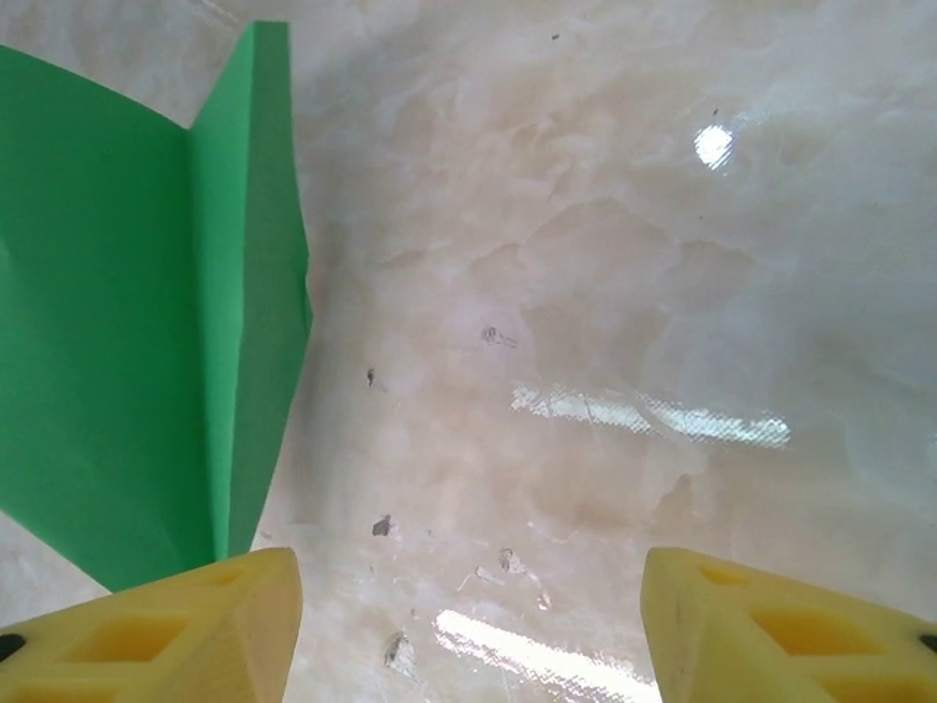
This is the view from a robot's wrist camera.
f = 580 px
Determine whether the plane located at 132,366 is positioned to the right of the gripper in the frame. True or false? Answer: false
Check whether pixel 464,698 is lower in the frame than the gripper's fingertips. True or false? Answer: True.
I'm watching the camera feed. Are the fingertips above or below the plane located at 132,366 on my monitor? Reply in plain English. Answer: In the image, the fingertips are below the plane located at 132,366.
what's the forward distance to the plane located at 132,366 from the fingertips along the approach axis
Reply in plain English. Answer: Counting only the direction the gripper points, the plane located at 132,366 is ahead of the jaw tips by 68 millimeters.
